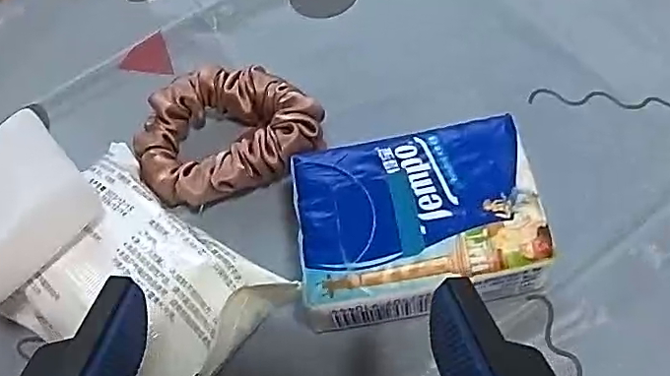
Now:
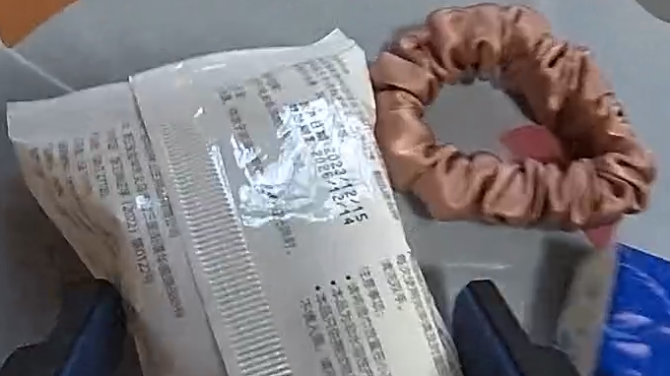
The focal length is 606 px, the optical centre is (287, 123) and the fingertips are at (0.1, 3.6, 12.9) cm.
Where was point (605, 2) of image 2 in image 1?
[283, 30]
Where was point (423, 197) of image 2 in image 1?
[185, 199]
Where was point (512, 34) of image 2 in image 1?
[199, 84]
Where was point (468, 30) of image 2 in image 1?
[173, 95]
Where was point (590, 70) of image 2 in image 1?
[255, 76]
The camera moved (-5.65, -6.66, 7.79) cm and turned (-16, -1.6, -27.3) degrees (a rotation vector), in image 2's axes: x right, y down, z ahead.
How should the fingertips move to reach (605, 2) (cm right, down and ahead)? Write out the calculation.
Match in image 1: (283, 30)
Lens distortion: too large to triangulate
Depth by eye: about 16.4 cm
Right of the camera: about 9.7 cm
Down from the camera: about -3.7 cm
Offset = (right, down, depth) - fingertips = (9.7, -3.7, 16.4) - (0.1, 3.6, 12.9) = (9.6, -7.3, 3.5) cm
Between the fingers? no
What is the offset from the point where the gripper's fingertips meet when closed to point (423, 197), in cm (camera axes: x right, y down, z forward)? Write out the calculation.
Match in image 1: (185, 199)
Lens distortion: small
Corrected for the turn = (185, 199) rotated by (16, 1.6, 27.3) degrees = (217, -17)
Shift in y = -17 - 197 = -214 px
Pixels from centre = -17 - 123 = -140 px
Depth = (focal length * move down - pixels from centre * move ahead) / shift = (606 * (-6.66) - (-140) * 7.79) / (-214) = (-4035.96 - (-1090.6)) / (-214) = -2945.36 / (-214) = 13.8 cm
Right of the camera = (x - centre x) * depth / focal length = (423 - 287) * 13.8 / 606 = 3.1 cm
Down from the camera = (y - centre y) * depth / focal length = (197 - 123) * 13.8 / 606 = 1.7 cm
Offset = (right, down, depth) - fingertips = (3.1, 1.7, 13.8) - (0.1, 3.6, 12.9) = (3.0, -1.9, 0.9) cm
Between the fingers? maybe
